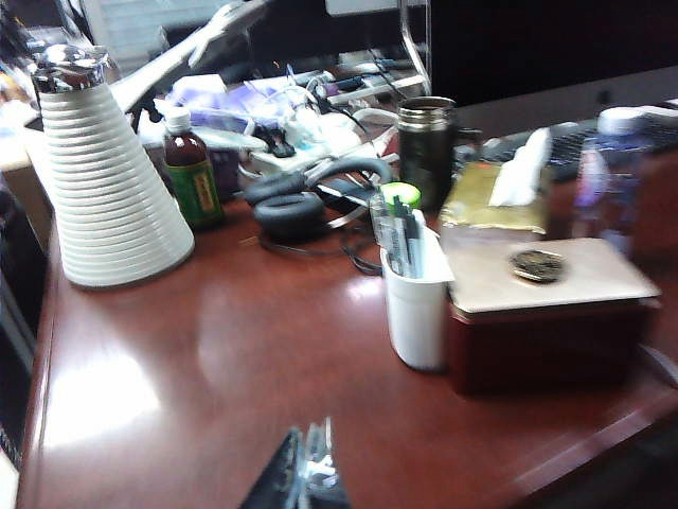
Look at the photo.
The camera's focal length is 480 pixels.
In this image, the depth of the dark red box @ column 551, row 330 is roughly 38.0 centimetres.
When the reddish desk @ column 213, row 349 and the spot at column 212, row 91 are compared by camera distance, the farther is the spot at column 212, row 91.
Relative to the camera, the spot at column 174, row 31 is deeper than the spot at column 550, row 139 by 157.7 centimetres.
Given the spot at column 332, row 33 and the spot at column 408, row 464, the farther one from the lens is the spot at column 332, row 33.
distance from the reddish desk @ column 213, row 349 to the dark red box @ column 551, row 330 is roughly 32.1 centimetres
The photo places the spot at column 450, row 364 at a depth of 41.7 centimetres.
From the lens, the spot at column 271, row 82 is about 118.4 centimetres away.
